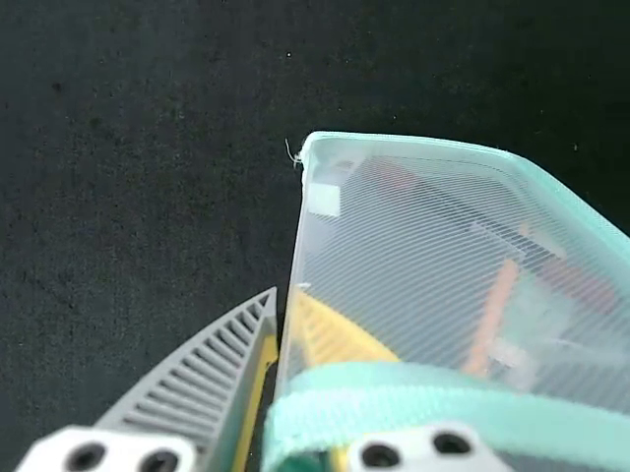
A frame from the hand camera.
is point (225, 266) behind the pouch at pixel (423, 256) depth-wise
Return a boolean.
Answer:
true
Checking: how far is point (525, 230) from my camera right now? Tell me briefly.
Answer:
About 237 mm from the camera.
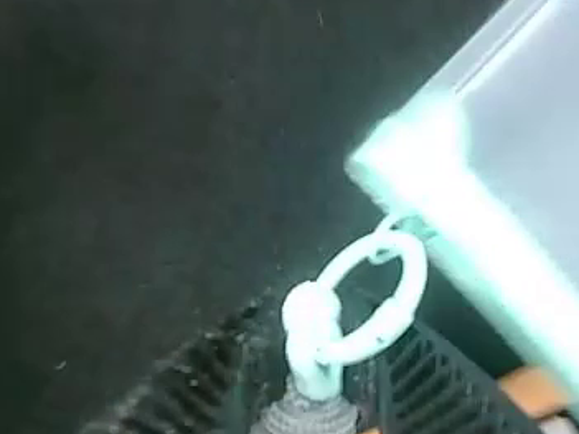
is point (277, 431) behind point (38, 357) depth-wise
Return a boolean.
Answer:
false
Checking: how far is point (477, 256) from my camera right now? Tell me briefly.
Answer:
About 180 mm from the camera.
